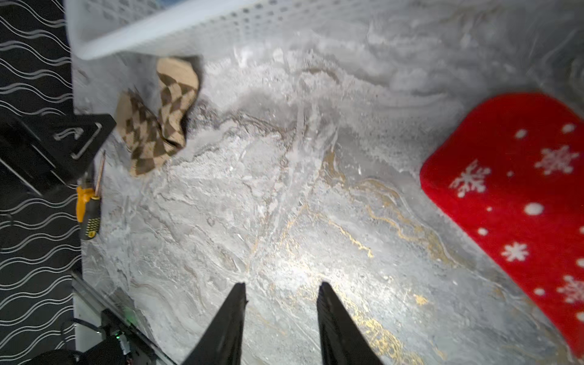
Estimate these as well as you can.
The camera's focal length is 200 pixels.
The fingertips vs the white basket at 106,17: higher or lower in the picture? Lower.
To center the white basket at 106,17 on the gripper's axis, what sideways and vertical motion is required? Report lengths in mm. 196 mm left, then 137 mm up.
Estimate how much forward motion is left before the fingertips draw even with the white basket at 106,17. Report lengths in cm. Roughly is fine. 21 cm.
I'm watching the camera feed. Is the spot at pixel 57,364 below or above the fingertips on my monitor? Below.
